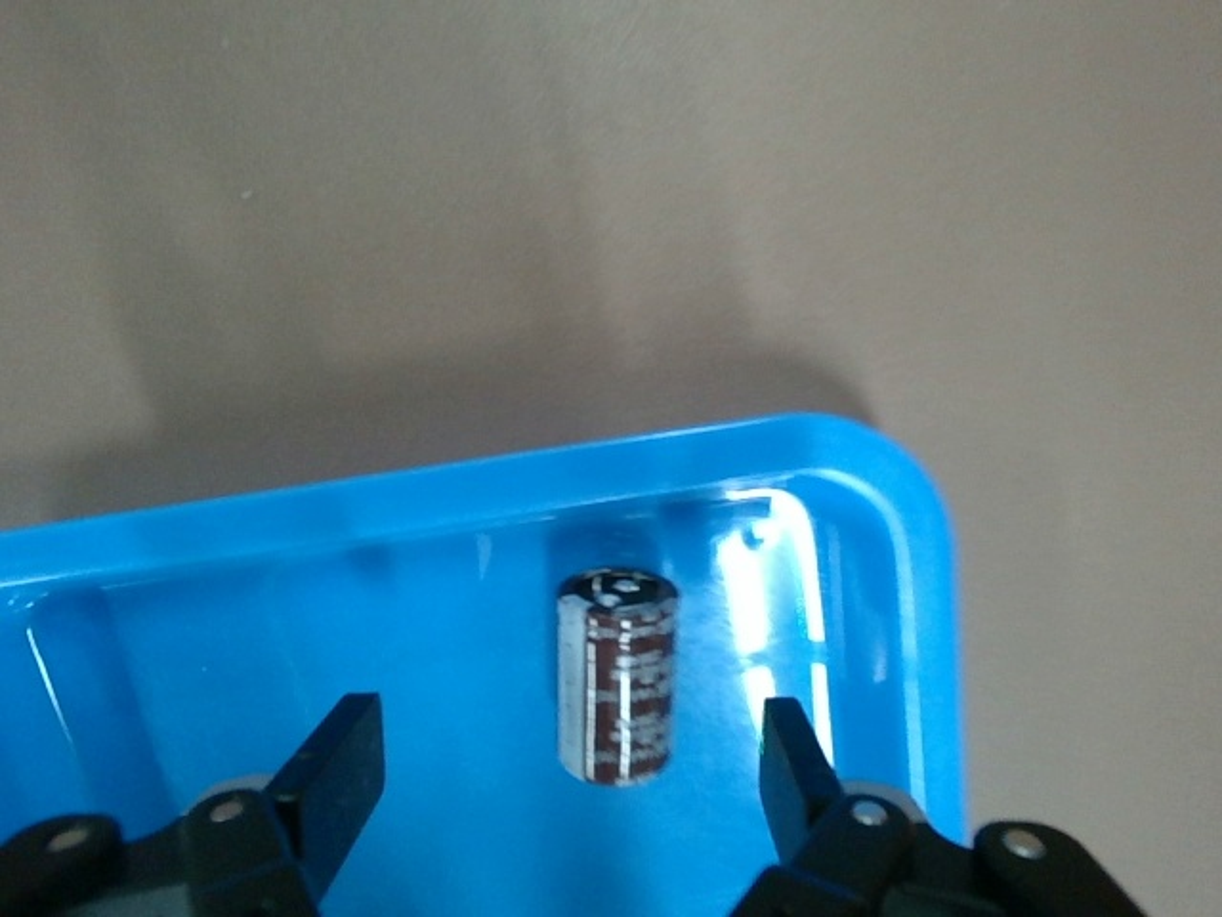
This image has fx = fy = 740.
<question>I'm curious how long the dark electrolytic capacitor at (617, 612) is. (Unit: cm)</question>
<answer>roughly 5.2 cm</answer>
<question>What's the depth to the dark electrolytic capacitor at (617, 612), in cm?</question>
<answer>roughly 17.0 cm</answer>
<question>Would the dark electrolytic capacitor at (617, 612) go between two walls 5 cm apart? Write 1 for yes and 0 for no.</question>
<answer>1</answer>
